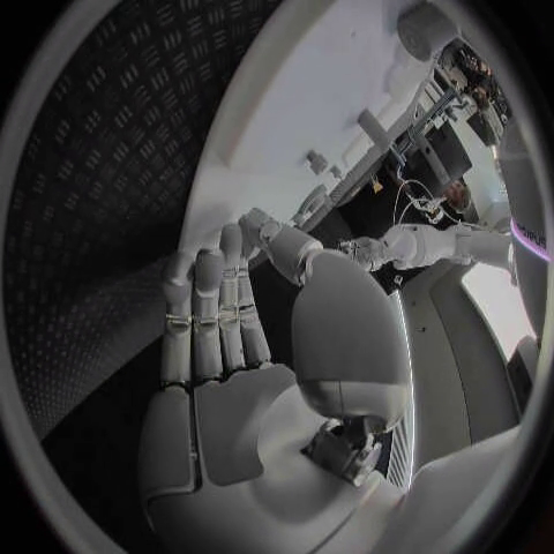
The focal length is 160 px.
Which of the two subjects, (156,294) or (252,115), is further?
(156,294)

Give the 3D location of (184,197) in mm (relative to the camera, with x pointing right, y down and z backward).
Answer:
(-51, -37, -77)

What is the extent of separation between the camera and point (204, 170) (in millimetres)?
67

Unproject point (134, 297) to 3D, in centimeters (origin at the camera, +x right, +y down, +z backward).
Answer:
(-11.2, 1.3, -9.6)

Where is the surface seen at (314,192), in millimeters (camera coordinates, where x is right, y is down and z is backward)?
(71, -114, -240)

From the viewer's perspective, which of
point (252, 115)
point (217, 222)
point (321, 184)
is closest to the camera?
point (252, 115)

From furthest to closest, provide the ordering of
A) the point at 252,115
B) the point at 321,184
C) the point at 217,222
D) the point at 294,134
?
the point at 321,184 → the point at 217,222 → the point at 294,134 → the point at 252,115

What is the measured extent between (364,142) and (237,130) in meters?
0.254

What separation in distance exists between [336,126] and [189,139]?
10.6cm

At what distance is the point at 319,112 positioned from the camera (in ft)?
0.225

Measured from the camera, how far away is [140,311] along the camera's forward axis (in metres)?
0.116

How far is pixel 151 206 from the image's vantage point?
0.204ft

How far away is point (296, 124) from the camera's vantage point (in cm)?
6.7

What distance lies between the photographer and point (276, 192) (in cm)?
15.1

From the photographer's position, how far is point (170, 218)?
7.9 cm

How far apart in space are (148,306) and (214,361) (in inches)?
3.90

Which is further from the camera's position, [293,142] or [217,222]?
[217,222]

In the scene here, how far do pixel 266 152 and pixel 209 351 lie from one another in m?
0.095

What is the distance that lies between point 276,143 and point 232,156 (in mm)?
27

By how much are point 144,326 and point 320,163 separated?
0.221 m

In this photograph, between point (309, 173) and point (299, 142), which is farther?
point (309, 173)

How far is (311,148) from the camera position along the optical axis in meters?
0.098

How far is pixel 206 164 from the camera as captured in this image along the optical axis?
0.064m
